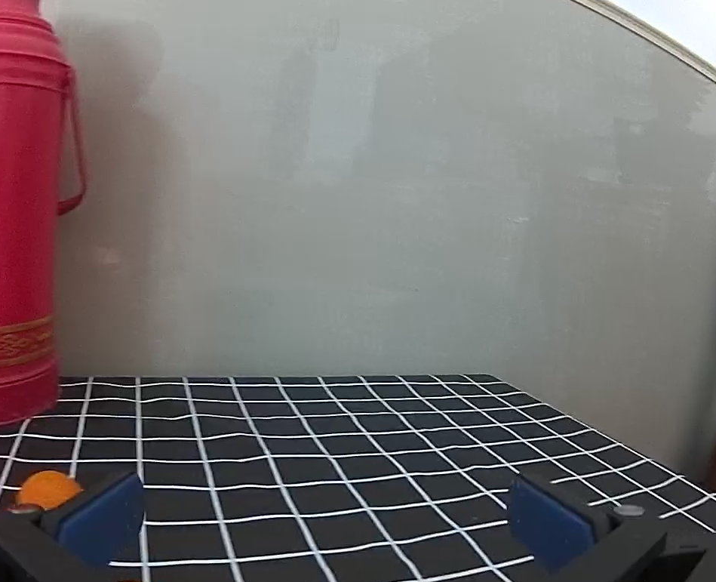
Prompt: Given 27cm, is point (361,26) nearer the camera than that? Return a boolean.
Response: False

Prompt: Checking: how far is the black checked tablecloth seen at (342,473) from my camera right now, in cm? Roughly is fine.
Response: 38cm

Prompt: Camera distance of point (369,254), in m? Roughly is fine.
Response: 0.61m

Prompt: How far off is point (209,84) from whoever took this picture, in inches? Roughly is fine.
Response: 21in

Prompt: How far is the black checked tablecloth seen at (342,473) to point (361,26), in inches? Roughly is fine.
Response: 18in

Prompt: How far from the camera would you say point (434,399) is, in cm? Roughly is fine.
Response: 56cm

